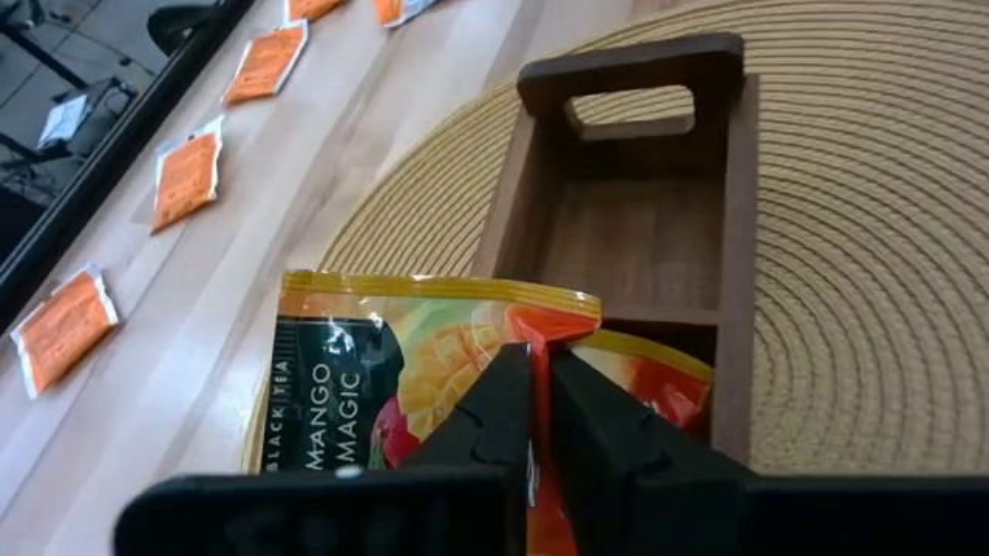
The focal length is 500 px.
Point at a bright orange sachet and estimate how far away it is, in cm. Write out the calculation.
Pixel: (73, 318)
Endpoints: (22, 366), (105, 293)
Size in the image = √((105 − 22)² + (366 − 293)²) = 111 px
Real size ≈ 6.6 cm
Depth = focal length × real size ÷ size in the image = 500 × 6.6 ÷ 111 = 29.7 cm
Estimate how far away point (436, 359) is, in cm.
10.9
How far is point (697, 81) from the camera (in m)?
0.151
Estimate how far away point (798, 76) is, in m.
0.202
